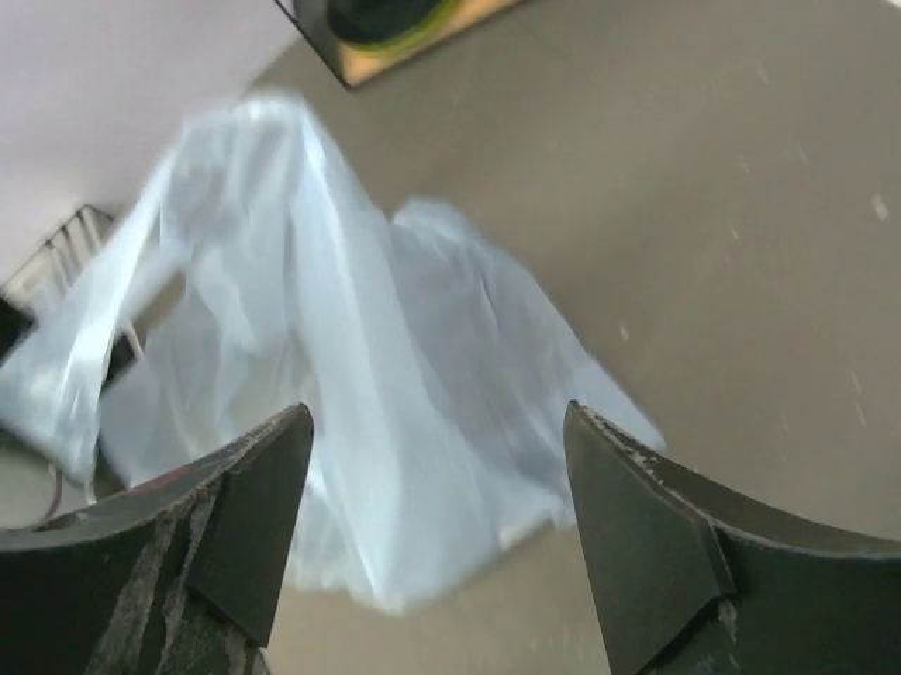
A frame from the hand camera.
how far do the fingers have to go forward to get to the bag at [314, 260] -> 9.0 cm.
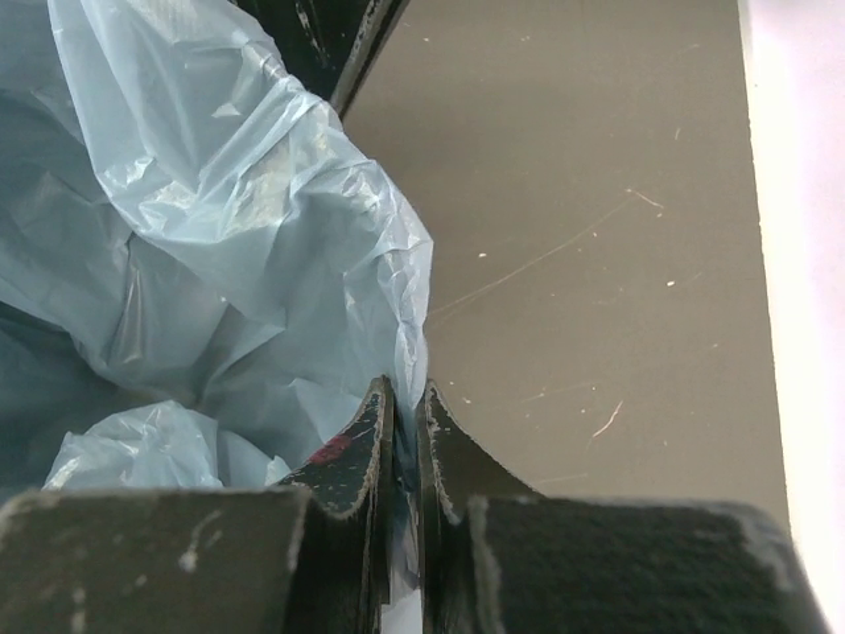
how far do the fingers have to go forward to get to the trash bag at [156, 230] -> 5.6 cm.
